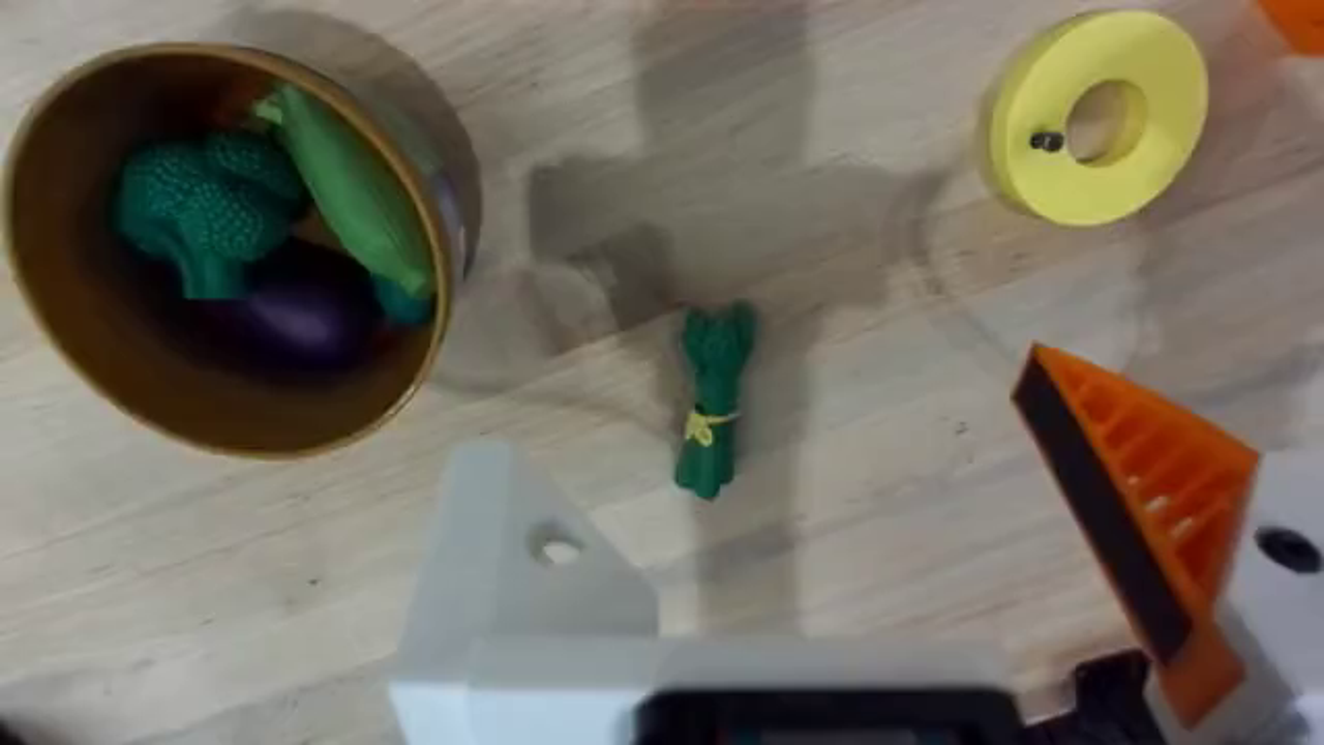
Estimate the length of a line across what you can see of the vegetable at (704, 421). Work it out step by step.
Actual size ~ 9.4 cm
Opposite edges: (693, 493), (723, 307)
Apparent size = sqrt((723 - 693)**2 + (493 - 307)**2) = 188 px
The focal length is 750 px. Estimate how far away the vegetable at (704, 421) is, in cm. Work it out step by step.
Depth = focal length * actual size / apparent size = 750 * 9.4 / 188 = 37.5 cm
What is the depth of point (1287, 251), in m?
0.371
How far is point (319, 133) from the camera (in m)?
0.275
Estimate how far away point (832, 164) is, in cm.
34.7
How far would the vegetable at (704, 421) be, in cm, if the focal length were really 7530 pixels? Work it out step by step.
Depth = focal length * actual size / apparent size = 7530 * 9.4 / 188 = 376.5 cm
